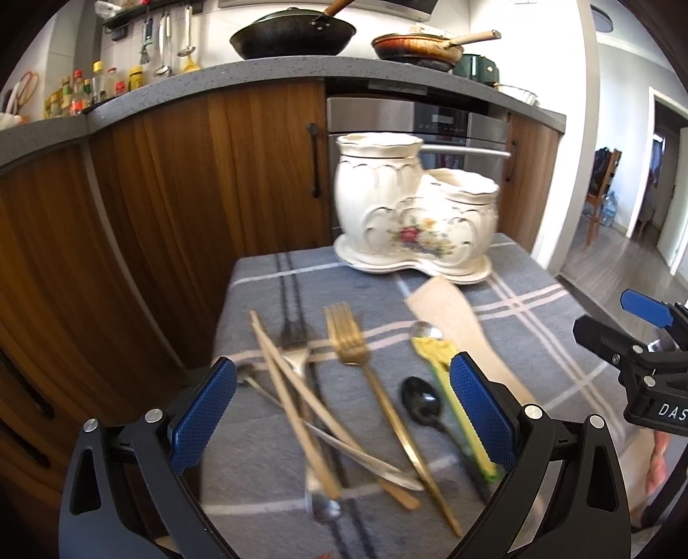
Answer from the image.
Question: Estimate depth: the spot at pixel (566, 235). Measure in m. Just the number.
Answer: 0.938

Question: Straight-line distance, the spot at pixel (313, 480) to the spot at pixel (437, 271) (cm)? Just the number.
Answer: 23.0

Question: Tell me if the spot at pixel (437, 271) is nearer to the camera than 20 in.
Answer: Yes

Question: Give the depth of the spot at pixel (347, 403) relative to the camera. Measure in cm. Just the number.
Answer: 18.2

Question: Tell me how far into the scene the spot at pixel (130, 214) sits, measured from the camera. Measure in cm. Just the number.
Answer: 37.0

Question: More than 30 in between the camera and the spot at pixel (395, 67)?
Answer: No

